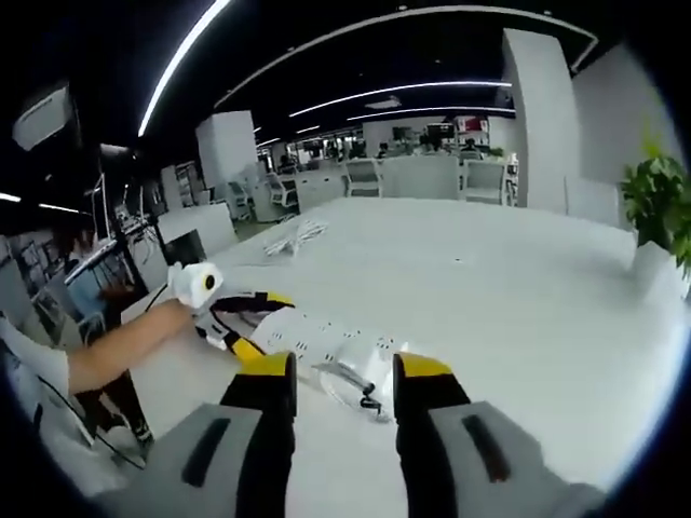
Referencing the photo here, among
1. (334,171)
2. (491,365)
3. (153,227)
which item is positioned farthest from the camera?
(334,171)

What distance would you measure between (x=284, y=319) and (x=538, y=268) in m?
0.518

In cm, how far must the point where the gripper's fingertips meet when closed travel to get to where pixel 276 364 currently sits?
5.6

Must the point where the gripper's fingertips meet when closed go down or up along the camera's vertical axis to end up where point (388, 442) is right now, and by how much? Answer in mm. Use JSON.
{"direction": "down", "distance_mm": 124}

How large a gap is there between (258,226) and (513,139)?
16.765 feet

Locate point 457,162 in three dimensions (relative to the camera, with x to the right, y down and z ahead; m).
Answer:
(0.593, -0.499, 1.025)

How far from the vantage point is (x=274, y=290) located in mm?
451

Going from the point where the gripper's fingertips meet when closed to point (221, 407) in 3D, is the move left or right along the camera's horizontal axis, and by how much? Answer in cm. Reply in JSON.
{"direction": "left", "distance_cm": 5.2}

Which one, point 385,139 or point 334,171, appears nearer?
point 334,171

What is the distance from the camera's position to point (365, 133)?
4.418 meters

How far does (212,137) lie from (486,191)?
4.557 m

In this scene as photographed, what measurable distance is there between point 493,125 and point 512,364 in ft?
15.849

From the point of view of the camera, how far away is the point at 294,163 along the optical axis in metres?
4.761

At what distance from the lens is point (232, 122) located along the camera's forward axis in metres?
3.585

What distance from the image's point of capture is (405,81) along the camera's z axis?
329.3cm

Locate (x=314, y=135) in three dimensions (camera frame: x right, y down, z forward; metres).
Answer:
(-0.674, -2.737, 4.591)

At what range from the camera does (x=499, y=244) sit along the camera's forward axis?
1.610 feet

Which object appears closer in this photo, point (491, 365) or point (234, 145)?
point (491, 365)

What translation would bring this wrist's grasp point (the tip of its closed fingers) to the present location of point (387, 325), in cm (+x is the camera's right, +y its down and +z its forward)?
(5.1, 4.5, 19.3)

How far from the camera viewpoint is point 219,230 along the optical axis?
2.072 m

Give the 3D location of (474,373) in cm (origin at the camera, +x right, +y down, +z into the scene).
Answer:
(15.3, 13.8, 21.1)

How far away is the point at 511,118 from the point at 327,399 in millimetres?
5076

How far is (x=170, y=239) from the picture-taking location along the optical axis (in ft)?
5.566

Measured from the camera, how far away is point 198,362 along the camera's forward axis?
278mm

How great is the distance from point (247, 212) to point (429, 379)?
4.387 m

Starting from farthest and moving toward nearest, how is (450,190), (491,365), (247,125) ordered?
1. (247,125)
2. (450,190)
3. (491,365)
